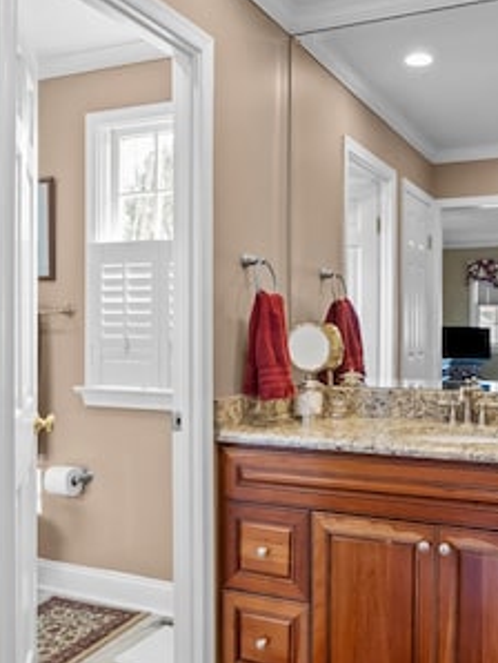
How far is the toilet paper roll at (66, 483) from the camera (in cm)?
326.2
